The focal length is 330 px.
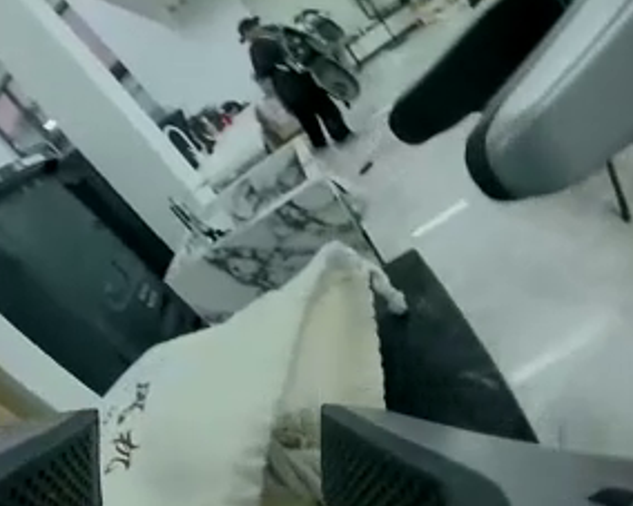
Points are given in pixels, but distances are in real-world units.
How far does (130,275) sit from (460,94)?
1090mm

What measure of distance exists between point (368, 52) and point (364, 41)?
19.6cm

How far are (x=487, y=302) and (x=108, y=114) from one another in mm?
1544

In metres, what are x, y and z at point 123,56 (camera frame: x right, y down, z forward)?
(-3.072, -3.426, 4.557)

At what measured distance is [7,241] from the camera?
24.47 inches

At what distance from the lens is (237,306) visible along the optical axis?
2.717 feet

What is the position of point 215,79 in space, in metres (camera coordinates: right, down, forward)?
(-1.548, -2.924, 5.031)

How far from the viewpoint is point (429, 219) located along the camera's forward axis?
5.711 feet

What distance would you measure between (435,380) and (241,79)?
5.83 metres

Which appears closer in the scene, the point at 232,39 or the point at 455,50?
the point at 455,50

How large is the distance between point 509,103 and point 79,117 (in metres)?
1.33

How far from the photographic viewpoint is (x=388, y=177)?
2.24 m

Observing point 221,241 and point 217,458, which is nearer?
point 217,458

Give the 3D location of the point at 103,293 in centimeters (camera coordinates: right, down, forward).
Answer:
(-61.1, 12.4, 84.2)

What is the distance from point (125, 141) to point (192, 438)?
1198mm

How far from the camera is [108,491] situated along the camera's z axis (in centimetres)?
14.8

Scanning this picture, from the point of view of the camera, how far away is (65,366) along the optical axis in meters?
0.71

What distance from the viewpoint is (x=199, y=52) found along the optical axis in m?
4.79

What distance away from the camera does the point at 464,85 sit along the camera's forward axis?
14.9cm

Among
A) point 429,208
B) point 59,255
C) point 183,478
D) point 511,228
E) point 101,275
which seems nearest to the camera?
point 183,478

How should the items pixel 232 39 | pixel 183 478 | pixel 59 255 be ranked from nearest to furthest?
1. pixel 183 478
2. pixel 59 255
3. pixel 232 39

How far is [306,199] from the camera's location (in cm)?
71.6
